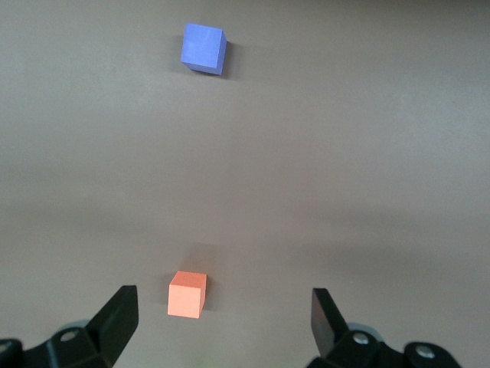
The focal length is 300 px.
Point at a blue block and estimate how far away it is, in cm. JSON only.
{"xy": [204, 42], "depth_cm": 47.1}
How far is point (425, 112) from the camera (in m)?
0.53
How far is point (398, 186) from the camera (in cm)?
55.9
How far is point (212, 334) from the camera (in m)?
0.64
